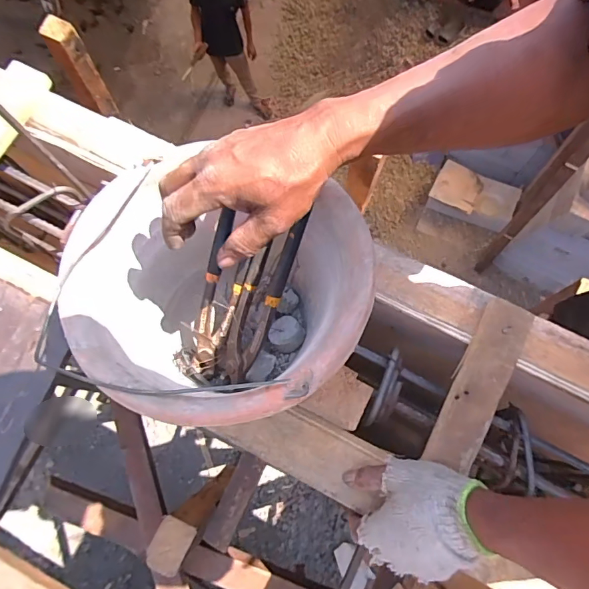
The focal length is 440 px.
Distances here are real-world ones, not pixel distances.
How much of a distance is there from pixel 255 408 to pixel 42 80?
52.7 centimetres

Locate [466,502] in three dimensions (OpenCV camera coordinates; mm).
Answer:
(151, 182, 386)

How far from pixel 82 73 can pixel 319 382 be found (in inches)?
42.11

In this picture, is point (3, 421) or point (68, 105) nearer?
point (3, 421)

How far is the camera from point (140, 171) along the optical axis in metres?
0.397

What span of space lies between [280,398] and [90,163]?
1.388 ft

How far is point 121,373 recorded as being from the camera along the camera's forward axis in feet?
1.075

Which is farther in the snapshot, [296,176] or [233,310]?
[233,310]

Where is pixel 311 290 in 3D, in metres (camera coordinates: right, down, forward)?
(0.019, -0.004, 0.482)

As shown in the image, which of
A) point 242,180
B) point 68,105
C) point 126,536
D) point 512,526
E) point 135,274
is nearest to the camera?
point 242,180

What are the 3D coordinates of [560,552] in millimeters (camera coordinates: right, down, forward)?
(177, 172, 292)

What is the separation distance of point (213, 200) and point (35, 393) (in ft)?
1.086

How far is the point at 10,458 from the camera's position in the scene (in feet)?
1.528

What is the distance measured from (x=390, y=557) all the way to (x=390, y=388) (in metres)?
0.168

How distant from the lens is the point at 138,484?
72.5cm

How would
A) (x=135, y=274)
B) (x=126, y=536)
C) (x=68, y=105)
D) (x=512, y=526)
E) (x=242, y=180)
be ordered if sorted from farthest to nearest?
(x=126, y=536) → (x=68, y=105) → (x=135, y=274) → (x=512, y=526) → (x=242, y=180)

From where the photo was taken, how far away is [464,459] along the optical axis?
1.467ft

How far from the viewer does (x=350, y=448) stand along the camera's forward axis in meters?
0.472

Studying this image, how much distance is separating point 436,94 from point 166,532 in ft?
2.104

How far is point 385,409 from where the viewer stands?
1.641ft

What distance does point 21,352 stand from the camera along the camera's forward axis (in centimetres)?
48.5

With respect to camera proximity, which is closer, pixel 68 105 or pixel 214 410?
pixel 214 410

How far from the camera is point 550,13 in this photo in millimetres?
299
